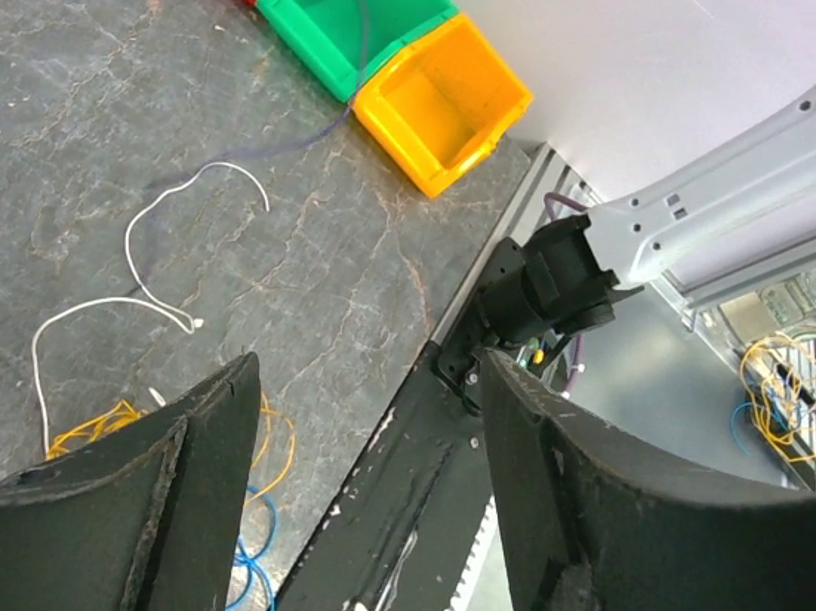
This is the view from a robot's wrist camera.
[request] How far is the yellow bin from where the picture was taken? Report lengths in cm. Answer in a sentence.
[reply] The distance between the camera and the yellow bin comes out to 66.5 cm.
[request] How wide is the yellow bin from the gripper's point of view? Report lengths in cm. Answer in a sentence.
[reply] The true width of the yellow bin is 12.3 cm.
